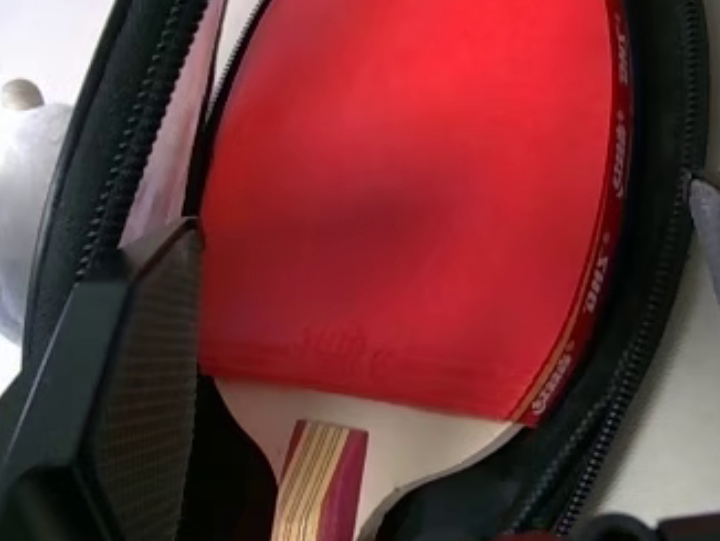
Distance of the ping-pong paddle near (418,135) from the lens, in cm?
22.5 centimetres
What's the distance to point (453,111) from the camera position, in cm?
21.8 centimetres
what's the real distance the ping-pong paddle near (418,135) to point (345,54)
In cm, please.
4.2 centimetres
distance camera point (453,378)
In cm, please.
20.5 centimetres
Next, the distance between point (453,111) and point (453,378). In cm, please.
6.7 centimetres
